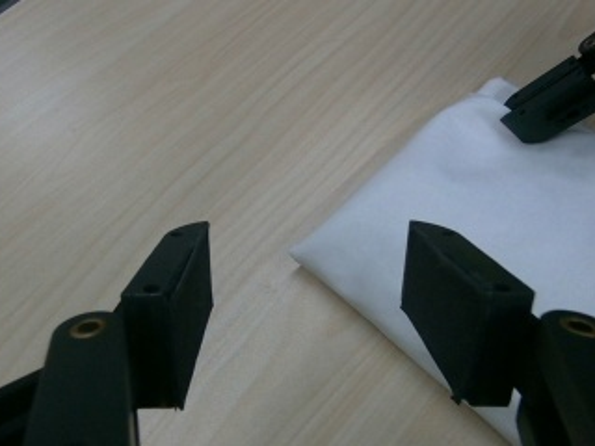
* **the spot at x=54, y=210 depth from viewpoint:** 0.237 m
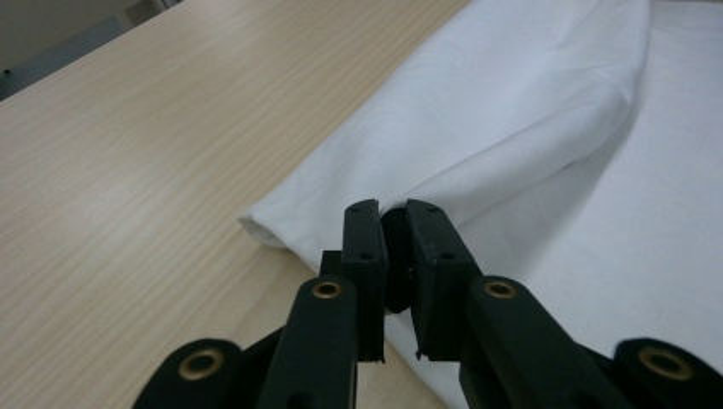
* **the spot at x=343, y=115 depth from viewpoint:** 0.256 m
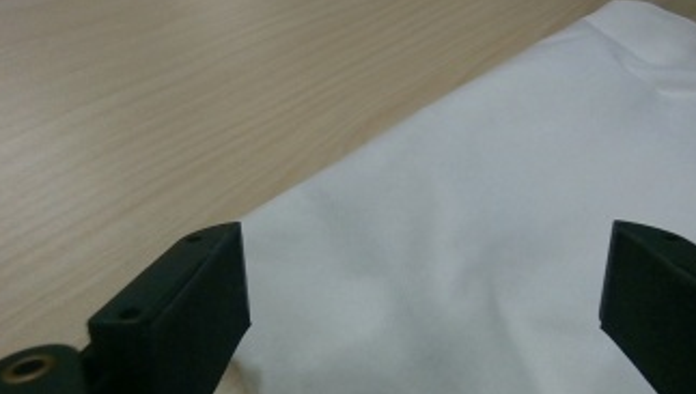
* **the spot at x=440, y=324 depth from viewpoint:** 0.151 m
